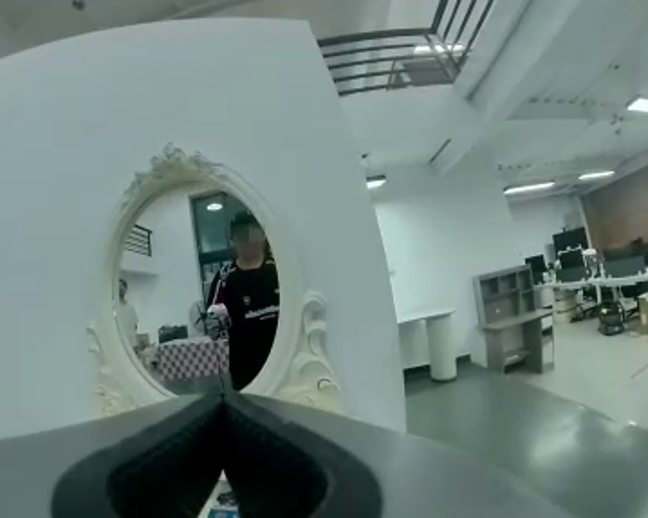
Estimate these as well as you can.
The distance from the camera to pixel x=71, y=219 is 56 centimeters.
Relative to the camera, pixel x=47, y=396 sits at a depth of 47 centimeters.
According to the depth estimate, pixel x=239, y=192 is 60 centimeters from the camera.
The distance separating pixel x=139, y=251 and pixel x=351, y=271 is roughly 54 centimeters.
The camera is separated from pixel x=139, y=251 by 60 centimeters.
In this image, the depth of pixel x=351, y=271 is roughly 64 centimeters.
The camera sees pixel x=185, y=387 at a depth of 57 centimeters.
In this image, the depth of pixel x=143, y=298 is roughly 59 centimeters.
